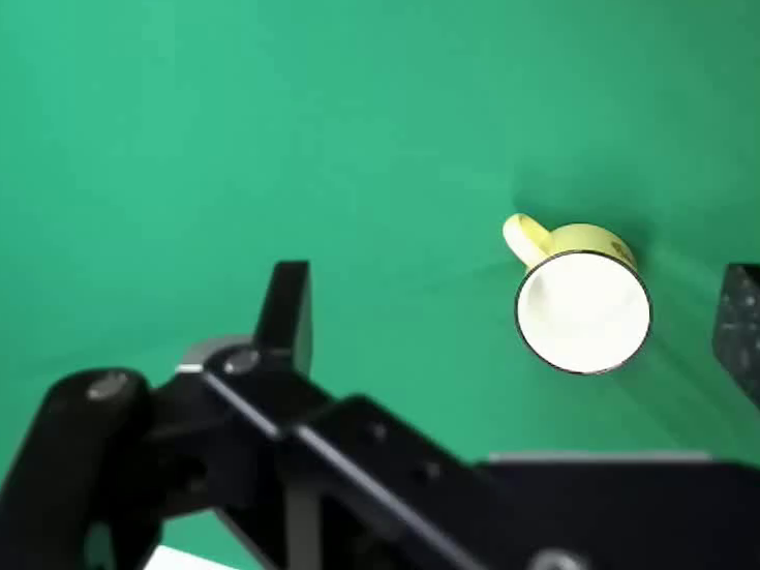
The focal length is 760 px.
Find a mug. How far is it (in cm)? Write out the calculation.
Location: (582, 297)
Edges: (570, 224), (592, 374)
Size in pixels = √((592 − 570)² + (374 − 224)²) = 152 px
True size ≈ 11.0 cm
Depth = focal length × true size / size in pixels = 760 × 11.0 / 152 = 55.0 cm
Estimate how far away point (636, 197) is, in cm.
58.6
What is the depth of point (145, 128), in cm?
67.6
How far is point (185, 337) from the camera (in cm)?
72.9
